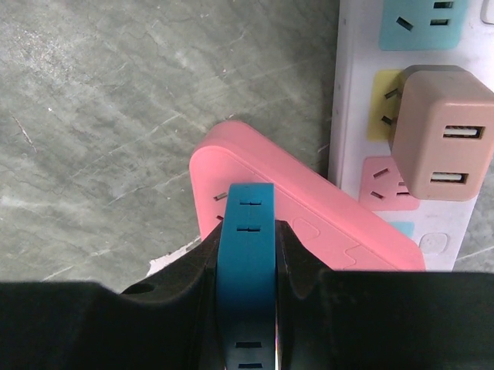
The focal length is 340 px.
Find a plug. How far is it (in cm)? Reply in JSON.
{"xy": [446, 130], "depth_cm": 11.8}
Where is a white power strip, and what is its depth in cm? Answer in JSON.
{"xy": [491, 50], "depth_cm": 14.4}
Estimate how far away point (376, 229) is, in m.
0.16
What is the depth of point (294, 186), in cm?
14.6
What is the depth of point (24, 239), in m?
0.18
